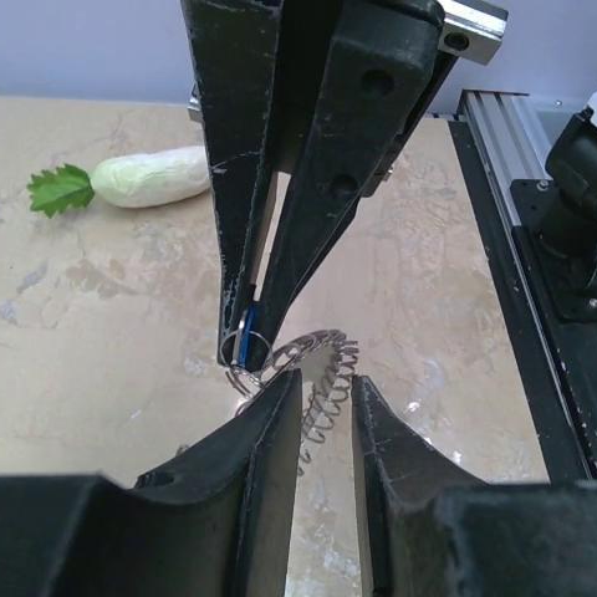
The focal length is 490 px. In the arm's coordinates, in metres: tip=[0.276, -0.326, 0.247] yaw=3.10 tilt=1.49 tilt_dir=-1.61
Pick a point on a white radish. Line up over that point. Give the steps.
White radish: at (166, 177)
Going straight down, the gripper lands at: (318, 540)
Offset right in the image ~ -0.164 m
Offset up in the image ~ 0.319 m
Image right, in the arm's axes = (cos(yaw), sin(yaw)) = (cos(3.10), sin(3.10)) = (-0.999, 0.042)
Image up, in the arm's axes = (-sin(yaw), cos(yaw)) = (-0.042, -0.999)
Move = offset right * image right + offset up * image up = -0.164 * (-0.999, 0.042) + 0.319 * (-0.042, -0.999) = (0.150, -0.326) m
Target = tip + move = (0.276, -0.326) + (0.150, -0.326) = (0.426, -0.652) m
Distance to move = sqrt(0.150**2 + (-0.326)**2) = 0.359 m
Already lined up (within 0.02 m)? 0.359 >= 0.02, so no
